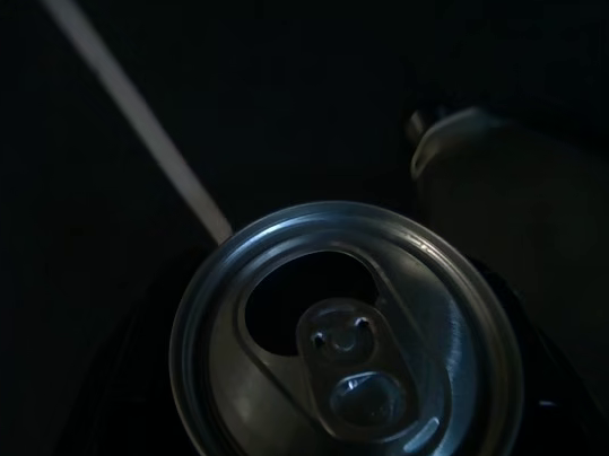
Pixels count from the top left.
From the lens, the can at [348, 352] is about 7.3 centimeters away.
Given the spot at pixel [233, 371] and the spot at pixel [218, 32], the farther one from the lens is the spot at pixel [218, 32].
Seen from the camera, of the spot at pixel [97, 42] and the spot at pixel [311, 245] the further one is the spot at pixel [97, 42].
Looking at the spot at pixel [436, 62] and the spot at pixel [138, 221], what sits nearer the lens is the spot at pixel [436, 62].
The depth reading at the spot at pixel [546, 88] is 42.6 centimeters.
